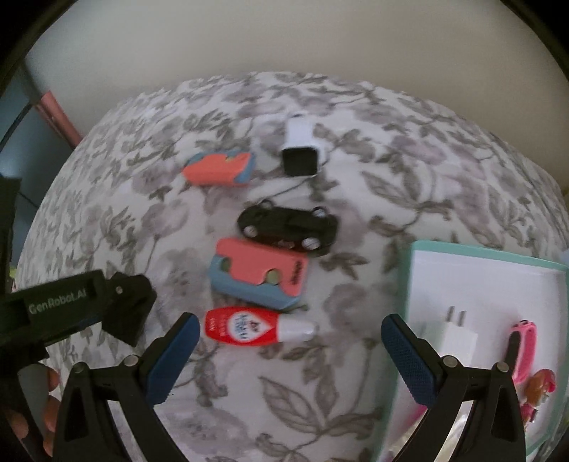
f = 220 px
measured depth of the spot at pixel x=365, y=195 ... 17.9 centimeters.
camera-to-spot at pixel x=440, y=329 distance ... 10.9 centimeters.
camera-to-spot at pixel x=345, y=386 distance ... 12.8 centimeters.
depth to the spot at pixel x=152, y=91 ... 38.1 centimeters.
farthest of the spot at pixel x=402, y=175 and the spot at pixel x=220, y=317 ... The spot at pixel x=402, y=175.
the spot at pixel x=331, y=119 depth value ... 22.4 centimeters.
